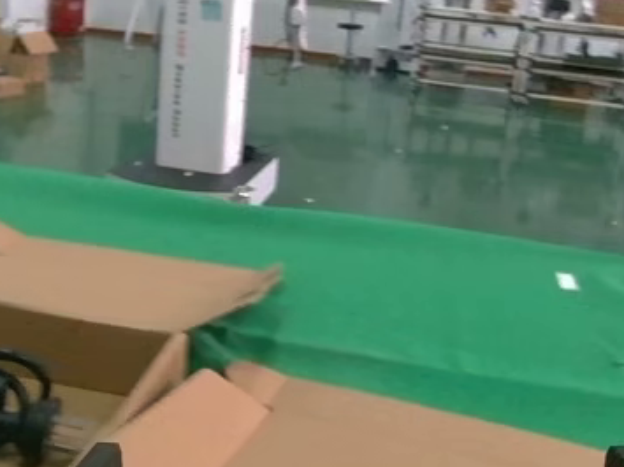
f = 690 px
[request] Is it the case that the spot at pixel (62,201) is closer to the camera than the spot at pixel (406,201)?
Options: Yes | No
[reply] Yes
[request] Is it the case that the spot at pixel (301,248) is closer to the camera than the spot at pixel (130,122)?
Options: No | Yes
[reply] Yes
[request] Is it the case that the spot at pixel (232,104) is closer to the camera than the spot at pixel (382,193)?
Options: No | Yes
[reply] Yes
